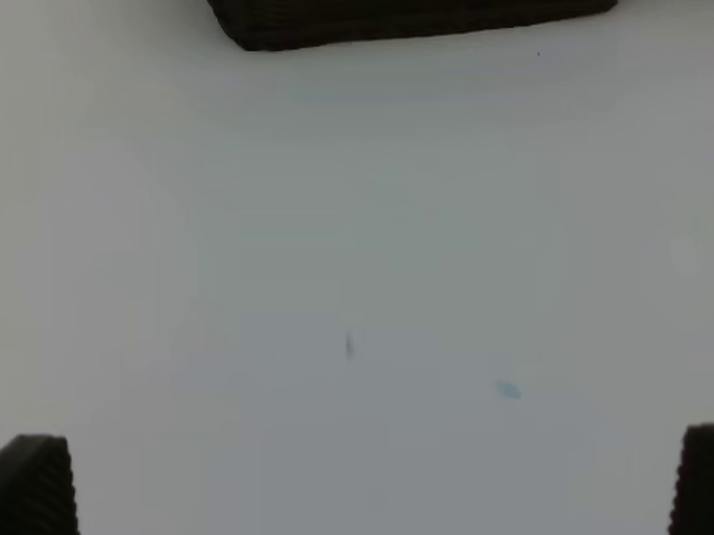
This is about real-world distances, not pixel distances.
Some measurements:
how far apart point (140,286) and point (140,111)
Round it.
4 inches
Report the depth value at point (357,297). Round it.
16 inches
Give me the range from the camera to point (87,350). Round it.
15 inches
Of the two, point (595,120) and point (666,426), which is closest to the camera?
point (666,426)
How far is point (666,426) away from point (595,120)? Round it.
7 inches
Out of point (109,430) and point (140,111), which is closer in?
point (109,430)
